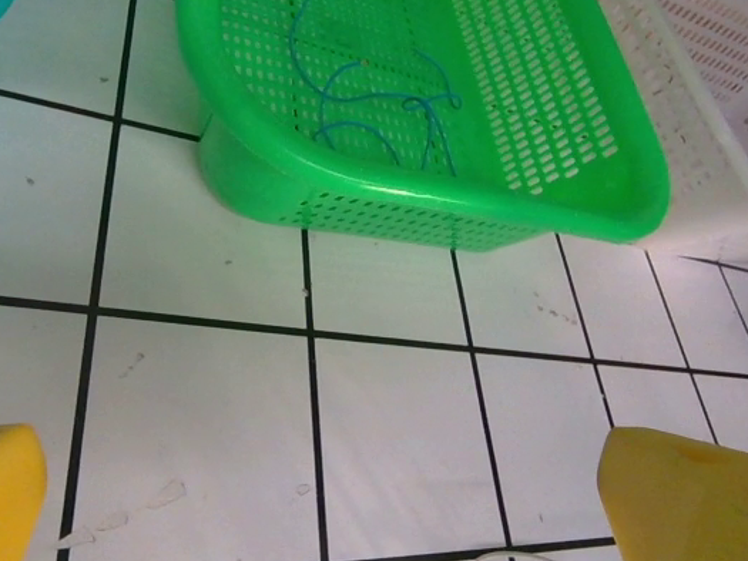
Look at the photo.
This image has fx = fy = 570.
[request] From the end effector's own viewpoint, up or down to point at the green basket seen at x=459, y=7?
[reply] Up
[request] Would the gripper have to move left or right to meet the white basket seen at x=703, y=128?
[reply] Right
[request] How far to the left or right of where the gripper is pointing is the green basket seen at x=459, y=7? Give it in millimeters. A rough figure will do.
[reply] 109 millimetres right
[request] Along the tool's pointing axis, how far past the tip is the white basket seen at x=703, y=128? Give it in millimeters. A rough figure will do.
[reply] 286 millimetres
